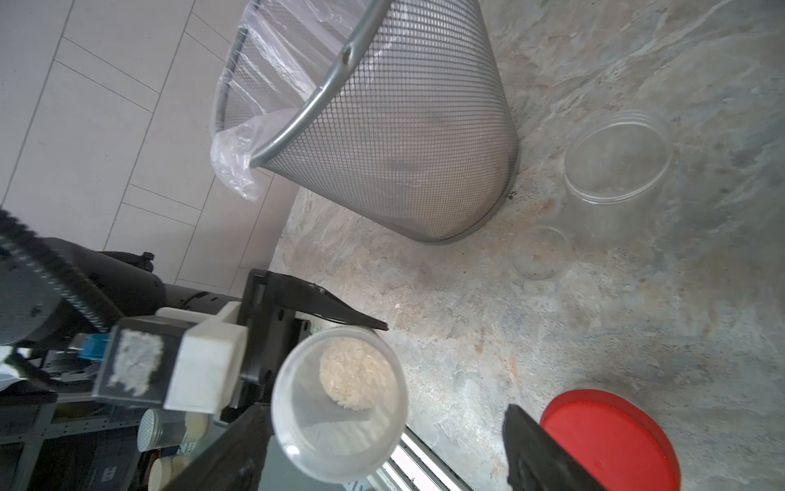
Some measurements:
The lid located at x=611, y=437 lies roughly 16.0cm from the fingertips.
